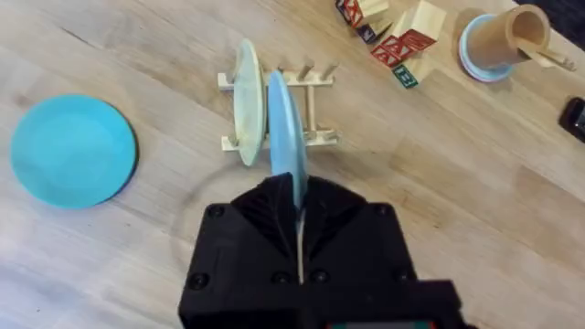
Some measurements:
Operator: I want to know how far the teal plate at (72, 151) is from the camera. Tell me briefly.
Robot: The teal plate at (72, 151) appears at a camera distance of 33.8 centimetres.
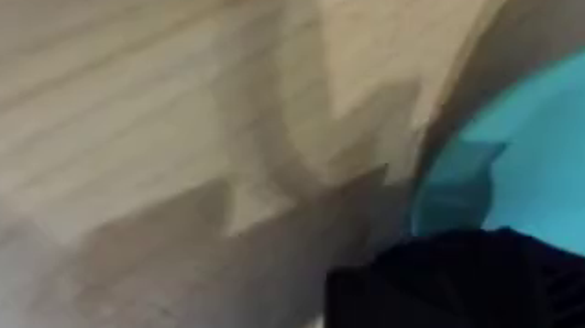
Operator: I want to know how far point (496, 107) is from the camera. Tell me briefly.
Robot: Point (496, 107) appears at a camera distance of 17.4 centimetres.
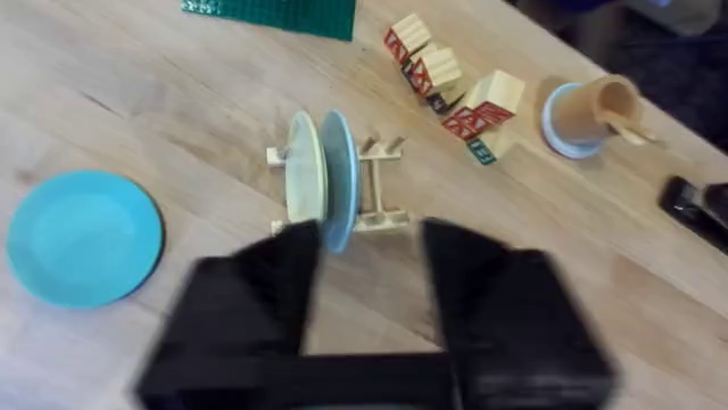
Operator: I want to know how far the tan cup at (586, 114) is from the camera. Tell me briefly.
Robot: The tan cup at (586, 114) appears at a camera distance of 39.4 centimetres.
